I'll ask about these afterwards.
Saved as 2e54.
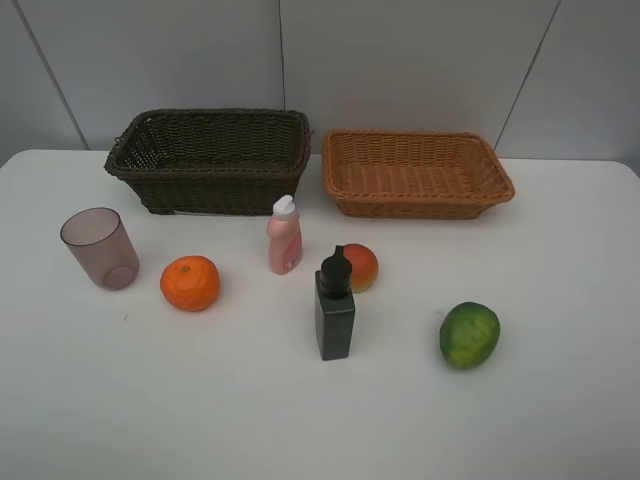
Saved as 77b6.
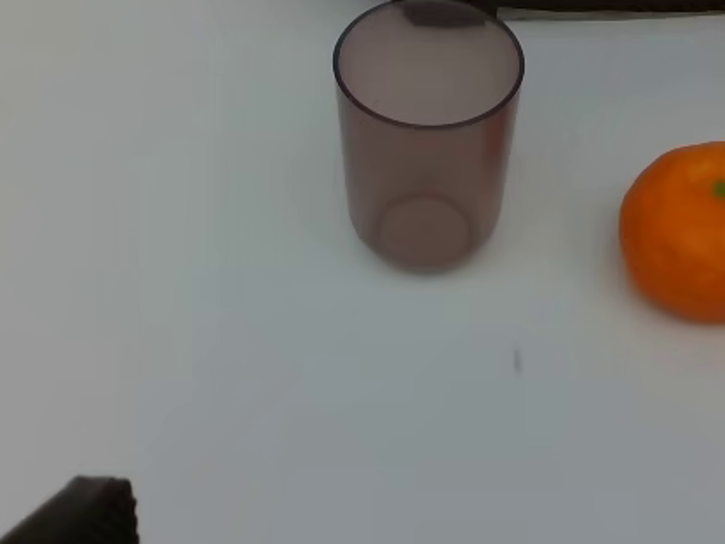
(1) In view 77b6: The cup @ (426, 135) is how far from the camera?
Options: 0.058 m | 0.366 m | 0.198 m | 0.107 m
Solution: 0.366 m
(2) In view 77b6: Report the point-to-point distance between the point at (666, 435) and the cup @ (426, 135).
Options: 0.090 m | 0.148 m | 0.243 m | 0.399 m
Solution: 0.148 m
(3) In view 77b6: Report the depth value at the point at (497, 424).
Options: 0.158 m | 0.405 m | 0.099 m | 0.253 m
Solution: 0.405 m
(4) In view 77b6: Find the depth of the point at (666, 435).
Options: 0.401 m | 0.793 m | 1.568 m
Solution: 0.401 m
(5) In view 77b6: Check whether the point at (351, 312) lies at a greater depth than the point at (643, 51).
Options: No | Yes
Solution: No
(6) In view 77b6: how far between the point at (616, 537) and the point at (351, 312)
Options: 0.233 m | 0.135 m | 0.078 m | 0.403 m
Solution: 0.135 m
